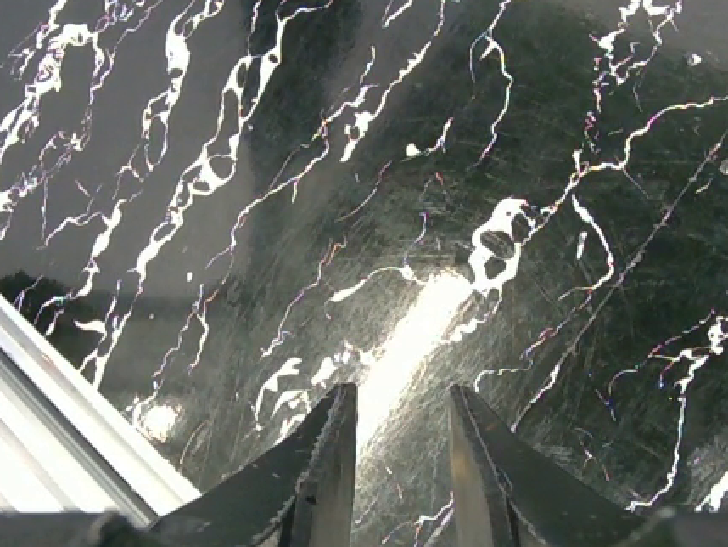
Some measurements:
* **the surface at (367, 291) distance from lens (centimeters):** 31.0
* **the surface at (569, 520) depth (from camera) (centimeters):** 7.2
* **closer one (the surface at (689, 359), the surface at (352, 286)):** surface at (689, 359)
